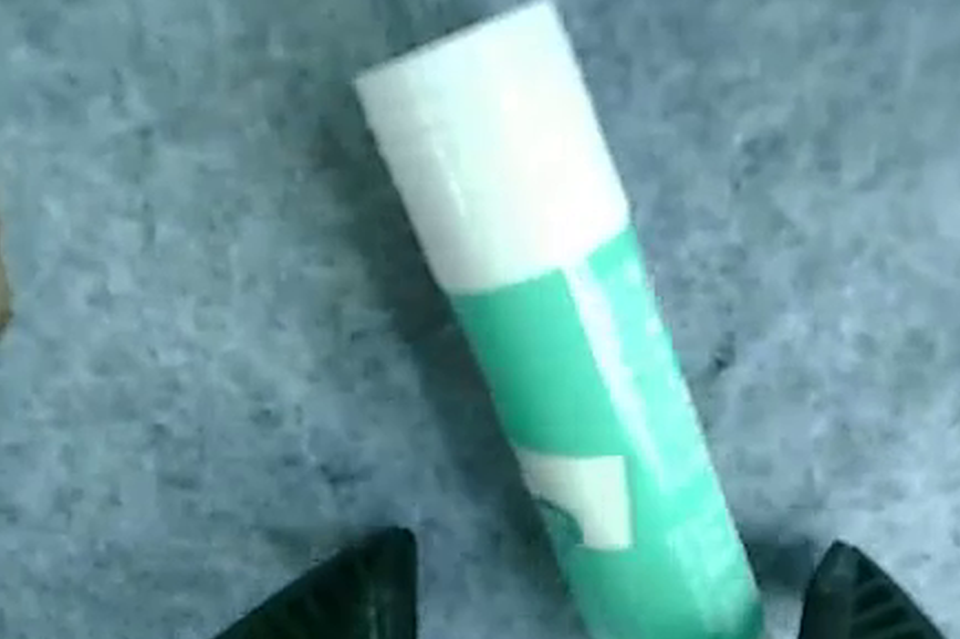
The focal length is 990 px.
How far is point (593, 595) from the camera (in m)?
0.108
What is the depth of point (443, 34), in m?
0.099
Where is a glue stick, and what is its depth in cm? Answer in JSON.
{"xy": [576, 390], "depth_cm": 9.6}
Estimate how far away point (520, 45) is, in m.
0.086
